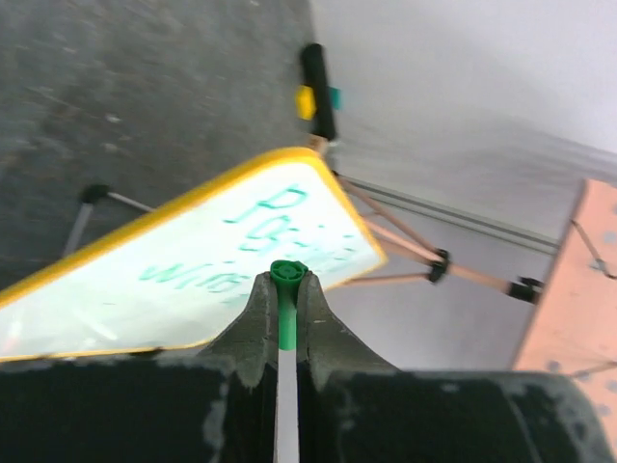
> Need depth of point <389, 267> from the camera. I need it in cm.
The camera is separated from point <389, 267> by 91.2 cm.
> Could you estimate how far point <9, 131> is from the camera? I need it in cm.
Point <9, 131> sits 27.1 cm from the camera.
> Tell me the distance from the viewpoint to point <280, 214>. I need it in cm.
From where the picture was taken, point <280, 214> is about 24.4 cm away.
